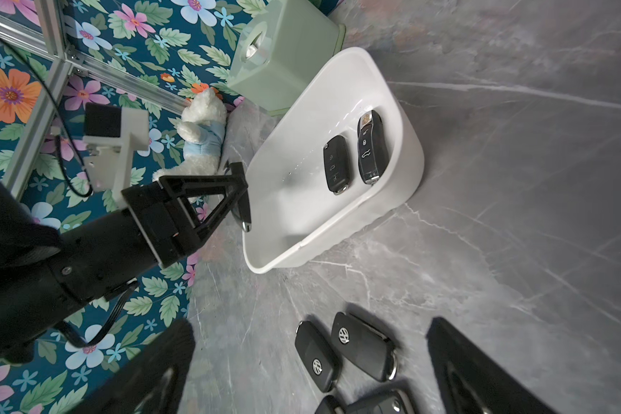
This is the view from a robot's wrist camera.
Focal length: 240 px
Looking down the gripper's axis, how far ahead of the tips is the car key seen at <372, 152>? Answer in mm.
173 mm

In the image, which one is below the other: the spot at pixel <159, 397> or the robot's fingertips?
the spot at pixel <159, 397>

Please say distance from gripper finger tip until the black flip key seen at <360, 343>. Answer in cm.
15.0 cm

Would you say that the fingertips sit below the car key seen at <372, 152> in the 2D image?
yes

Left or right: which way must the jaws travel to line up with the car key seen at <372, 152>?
right

